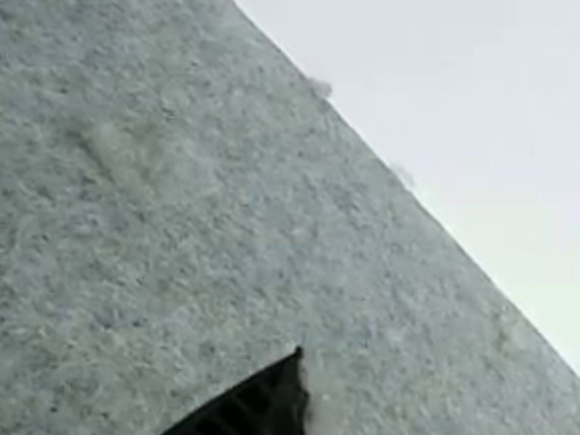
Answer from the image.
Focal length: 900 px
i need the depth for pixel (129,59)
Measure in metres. It's roughly 0.357 m from the lens.
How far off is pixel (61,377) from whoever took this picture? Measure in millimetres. The depth is 247 mm.
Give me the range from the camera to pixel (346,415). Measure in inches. It's roughly 12.8 in from the lens.
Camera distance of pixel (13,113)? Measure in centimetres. I'd estimate 29.4 cm.
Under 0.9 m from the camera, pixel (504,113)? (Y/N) Y
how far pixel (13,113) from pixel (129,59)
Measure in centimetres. The distance is about 7.4 cm.
